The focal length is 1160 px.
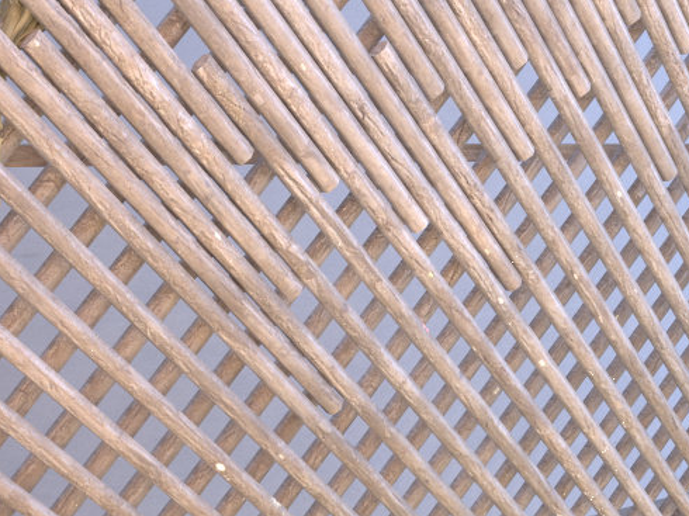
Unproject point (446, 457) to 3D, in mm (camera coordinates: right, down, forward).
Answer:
(191, 365, 2158)

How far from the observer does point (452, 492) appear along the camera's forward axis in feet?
6.89

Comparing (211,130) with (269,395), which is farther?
(269,395)

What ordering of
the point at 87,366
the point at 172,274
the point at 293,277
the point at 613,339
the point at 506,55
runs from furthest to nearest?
1. the point at 87,366
2. the point at 613,339
3. the point at 506,55
4. the point at 293,277
5. the point at 172,274

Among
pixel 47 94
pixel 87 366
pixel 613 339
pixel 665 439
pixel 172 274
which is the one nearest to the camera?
pixel 47 94

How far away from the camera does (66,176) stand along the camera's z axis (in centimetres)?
165

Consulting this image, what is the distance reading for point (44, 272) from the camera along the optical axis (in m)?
1.70

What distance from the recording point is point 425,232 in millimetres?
2093

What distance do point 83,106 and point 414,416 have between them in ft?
7.19

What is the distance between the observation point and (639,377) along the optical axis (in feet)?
7.72

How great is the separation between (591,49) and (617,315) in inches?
20.4

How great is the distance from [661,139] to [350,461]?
2.82 feet

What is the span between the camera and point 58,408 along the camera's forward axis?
3120 mm

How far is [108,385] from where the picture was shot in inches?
69.4

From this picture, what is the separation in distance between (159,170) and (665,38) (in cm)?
102

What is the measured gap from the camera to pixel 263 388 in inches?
75.6

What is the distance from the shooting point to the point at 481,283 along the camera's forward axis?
6.84 feet

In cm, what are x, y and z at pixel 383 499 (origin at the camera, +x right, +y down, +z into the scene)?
(7, 42, 201)

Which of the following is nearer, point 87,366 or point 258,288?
point 258,288

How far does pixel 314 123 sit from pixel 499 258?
17.3 inches

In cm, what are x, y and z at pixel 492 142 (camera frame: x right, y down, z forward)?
(25, -18, 206)

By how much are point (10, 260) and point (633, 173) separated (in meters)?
2.74

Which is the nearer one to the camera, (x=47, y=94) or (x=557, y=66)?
(x=47, y=94)
